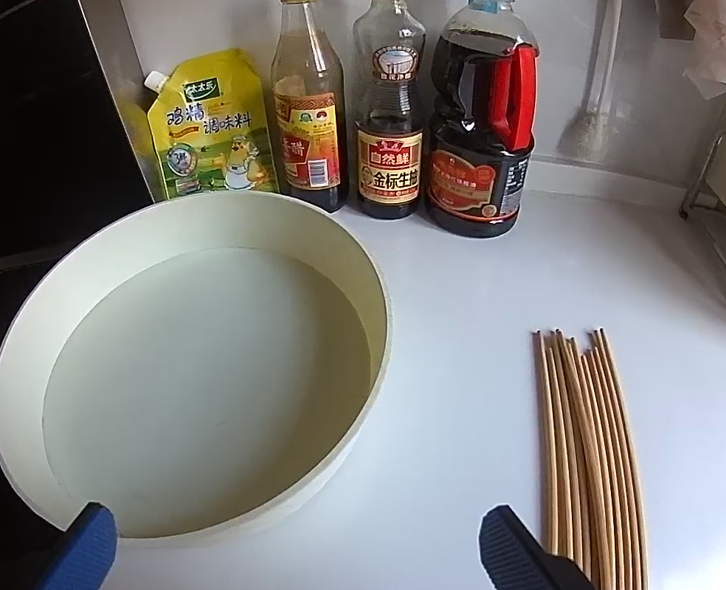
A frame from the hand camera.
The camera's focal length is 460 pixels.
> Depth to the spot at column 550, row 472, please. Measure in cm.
I'd say 28.3 centimeters.
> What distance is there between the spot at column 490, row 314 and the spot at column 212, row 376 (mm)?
It comes to 236 millimeters.
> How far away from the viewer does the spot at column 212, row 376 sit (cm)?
Approximately 31.2 centimeters.
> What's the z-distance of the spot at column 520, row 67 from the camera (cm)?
32.0 centimeters from the camera.
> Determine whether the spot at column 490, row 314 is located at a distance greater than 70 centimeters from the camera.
no
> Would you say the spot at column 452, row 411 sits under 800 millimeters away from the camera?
yes
